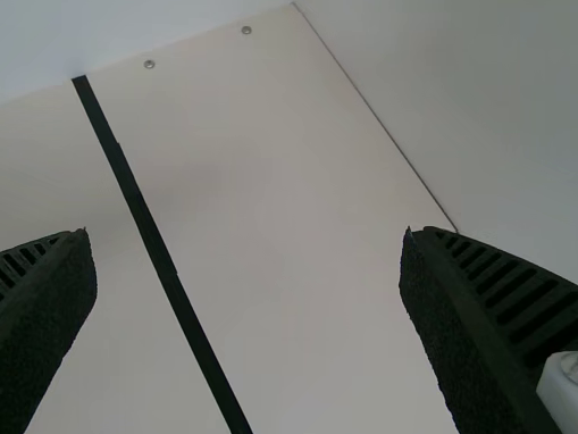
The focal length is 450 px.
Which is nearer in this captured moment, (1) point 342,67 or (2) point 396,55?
(2) point 396,55

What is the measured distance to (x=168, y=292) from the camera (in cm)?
46.2

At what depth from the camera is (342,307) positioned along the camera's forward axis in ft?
1.549

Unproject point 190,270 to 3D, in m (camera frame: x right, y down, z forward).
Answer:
(-0.105, 0.057, 0.473)

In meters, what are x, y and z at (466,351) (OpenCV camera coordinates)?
(0.031, 0.023, 0.078)

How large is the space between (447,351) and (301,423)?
0.380 metres

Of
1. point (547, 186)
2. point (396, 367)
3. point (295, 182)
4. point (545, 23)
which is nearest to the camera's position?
point (545, 23)

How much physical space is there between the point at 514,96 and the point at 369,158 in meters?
0.193

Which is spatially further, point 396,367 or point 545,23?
point 396,367

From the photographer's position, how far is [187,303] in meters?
0.460

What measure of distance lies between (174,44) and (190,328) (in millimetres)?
374

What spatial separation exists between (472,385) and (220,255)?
0.420 metres

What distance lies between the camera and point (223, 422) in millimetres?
420

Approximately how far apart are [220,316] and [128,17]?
1.200 feet

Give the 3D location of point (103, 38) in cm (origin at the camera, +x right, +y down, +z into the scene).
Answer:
(-22.3, -21.5, 52.6)

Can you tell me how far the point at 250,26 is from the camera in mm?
612

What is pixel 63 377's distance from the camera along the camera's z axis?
0.422m

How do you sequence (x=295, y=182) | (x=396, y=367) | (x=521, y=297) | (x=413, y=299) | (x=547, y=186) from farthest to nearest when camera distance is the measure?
1. (x=295, y=182)
2. (x=396, y=367)
3. (x=547, y=186)
4. (x=413, y=299)
5. (x=521, y=297)

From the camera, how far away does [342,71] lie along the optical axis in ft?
1.954

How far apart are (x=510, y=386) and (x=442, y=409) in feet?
1.401

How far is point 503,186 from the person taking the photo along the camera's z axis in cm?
43.5

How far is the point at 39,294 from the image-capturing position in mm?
87

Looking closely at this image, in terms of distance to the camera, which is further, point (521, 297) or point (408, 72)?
point (408, 72)
